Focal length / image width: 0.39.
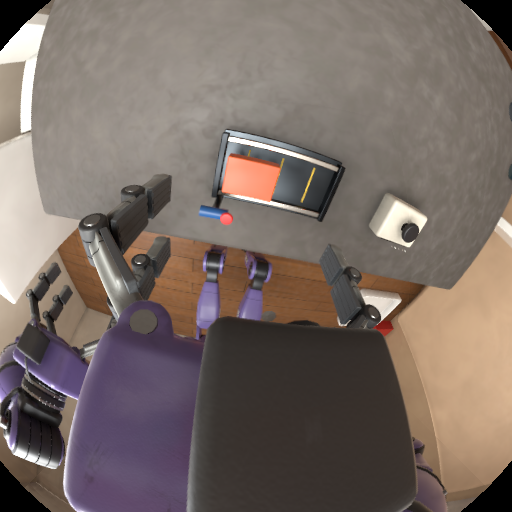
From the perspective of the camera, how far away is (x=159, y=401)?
2.8 cm

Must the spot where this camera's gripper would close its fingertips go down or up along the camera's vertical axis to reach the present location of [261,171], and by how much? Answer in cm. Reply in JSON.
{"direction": "up", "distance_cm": 11.0}

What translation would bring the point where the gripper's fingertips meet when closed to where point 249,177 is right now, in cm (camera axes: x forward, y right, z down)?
(12.8, -0.5, -10.2)

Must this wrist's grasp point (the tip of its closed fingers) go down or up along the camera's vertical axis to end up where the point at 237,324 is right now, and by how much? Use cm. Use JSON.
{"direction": "down", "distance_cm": 2.5}

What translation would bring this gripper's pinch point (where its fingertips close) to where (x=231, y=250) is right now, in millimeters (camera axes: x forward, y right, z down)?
(1245, -170, -23)

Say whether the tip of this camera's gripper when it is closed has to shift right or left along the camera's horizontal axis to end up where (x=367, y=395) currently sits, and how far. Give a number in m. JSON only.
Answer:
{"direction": "right", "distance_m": 0.020}

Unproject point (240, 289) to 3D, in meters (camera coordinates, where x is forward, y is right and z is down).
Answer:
(1.666, -0.132, 0.286)

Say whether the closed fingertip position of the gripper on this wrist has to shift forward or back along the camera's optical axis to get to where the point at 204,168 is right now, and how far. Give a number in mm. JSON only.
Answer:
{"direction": "forward", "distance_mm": 185}

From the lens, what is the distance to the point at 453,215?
378mm

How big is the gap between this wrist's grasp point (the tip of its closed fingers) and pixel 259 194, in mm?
167

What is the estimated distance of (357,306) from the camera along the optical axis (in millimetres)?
107

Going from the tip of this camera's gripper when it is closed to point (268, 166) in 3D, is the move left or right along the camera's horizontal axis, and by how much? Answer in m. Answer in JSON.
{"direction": "right", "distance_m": 0.023}

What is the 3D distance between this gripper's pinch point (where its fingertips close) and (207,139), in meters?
0.26

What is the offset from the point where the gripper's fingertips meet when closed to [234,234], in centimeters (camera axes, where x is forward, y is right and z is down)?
(28.1, -4.3, -3.2)

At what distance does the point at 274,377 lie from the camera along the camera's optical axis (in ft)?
0.07

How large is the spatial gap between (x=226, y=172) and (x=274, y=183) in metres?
0.07

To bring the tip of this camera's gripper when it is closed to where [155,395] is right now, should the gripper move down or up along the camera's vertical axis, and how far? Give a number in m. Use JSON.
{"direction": "down", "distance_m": 0.043}

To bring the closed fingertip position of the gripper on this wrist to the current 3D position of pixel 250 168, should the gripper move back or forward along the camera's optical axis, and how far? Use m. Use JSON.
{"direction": "forward", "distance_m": 0.119}

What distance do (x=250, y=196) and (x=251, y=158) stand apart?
6.1cm

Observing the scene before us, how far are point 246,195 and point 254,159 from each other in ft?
0.19
